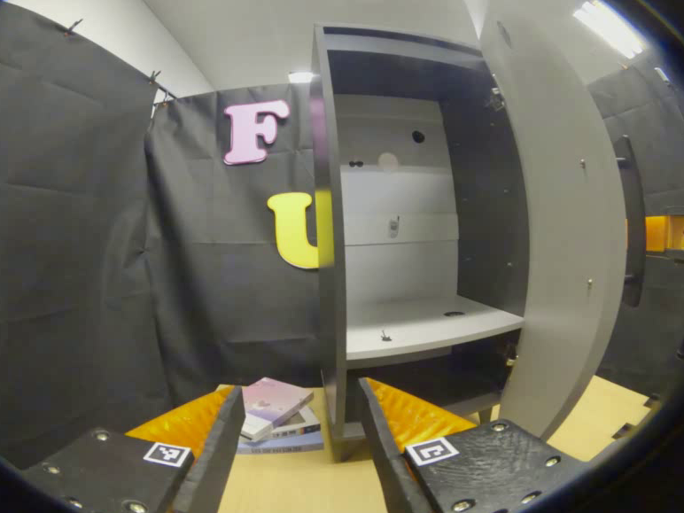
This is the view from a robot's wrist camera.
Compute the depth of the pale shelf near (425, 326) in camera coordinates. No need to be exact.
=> 54 cm
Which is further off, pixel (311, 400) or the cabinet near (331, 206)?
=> pixel (311, 400)
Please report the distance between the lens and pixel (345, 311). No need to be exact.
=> 40 cm
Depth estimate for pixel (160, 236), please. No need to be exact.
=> 91 cm
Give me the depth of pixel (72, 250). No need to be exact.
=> 56 cm
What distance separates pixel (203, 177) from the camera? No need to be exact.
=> 98 cm
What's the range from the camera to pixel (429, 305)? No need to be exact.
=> 69 cm
